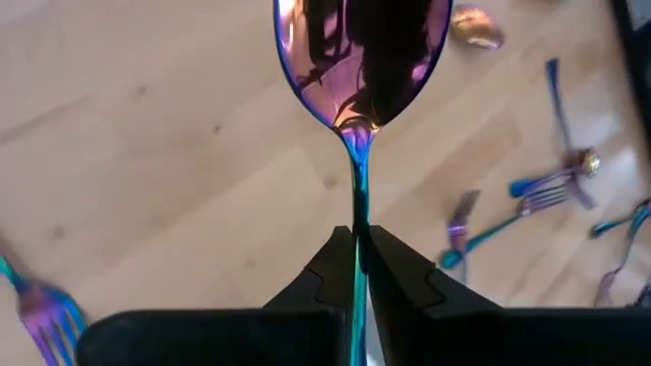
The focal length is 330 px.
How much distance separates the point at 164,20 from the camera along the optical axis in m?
0.213

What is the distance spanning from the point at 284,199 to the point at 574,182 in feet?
1.372

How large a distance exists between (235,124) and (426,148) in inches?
7.24

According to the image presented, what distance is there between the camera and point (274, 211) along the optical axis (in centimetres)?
25.2

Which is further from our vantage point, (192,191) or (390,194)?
(390,194)

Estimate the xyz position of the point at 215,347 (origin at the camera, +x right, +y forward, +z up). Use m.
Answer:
(-0.012, 0.035, -0.017)

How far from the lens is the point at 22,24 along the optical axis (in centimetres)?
18.1

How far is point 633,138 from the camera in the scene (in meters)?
0.525

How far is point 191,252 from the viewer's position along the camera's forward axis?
0.737 feet

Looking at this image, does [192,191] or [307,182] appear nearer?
[192,191]

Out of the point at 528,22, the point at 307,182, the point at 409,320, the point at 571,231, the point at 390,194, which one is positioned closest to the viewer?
the point at 409,320

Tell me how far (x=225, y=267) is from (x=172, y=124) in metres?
0.105

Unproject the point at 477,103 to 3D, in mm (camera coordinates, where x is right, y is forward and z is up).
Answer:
(161, 354, 89)

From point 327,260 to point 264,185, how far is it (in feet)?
0.579

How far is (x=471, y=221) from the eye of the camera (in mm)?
353

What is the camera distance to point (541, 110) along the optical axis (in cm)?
40.9

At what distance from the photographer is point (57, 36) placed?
18.8 centimetres
